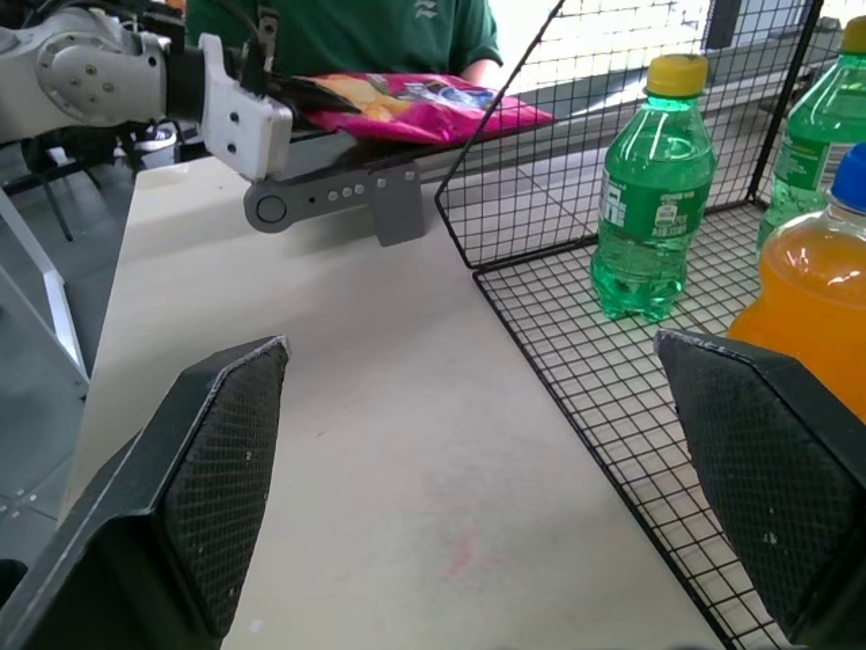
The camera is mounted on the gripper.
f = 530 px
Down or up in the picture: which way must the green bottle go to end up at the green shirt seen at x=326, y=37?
up
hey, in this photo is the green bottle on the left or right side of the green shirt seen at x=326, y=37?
right
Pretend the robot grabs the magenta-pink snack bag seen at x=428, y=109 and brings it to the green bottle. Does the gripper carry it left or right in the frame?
right
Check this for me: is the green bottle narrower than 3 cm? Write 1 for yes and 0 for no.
0
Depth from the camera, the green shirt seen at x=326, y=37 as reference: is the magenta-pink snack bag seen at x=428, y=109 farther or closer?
closer
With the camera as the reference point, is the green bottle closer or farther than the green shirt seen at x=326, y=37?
closer
